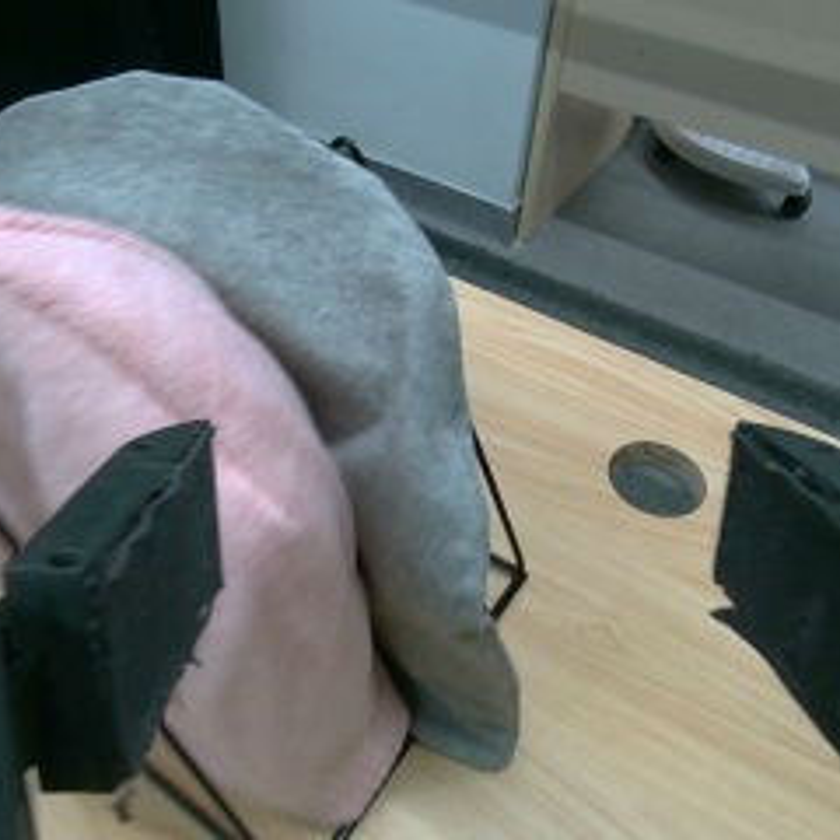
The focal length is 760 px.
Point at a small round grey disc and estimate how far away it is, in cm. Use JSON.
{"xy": [656, 477], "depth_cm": 39.6}
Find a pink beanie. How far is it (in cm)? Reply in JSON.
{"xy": [64, 383], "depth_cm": 15.2}
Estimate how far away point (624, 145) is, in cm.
186.2
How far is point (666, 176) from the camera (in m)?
1.76
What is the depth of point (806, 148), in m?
1.18
